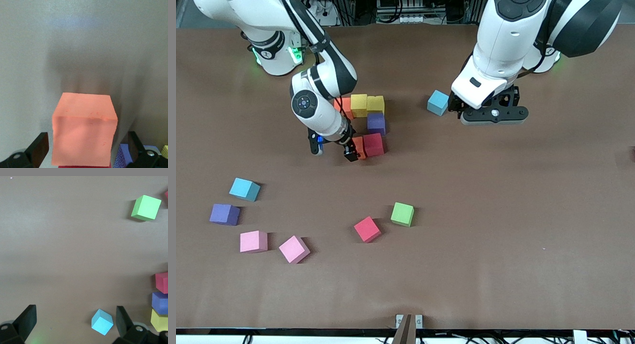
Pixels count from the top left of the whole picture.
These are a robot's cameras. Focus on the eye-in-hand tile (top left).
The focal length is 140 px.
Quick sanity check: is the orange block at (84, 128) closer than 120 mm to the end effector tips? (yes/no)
yes

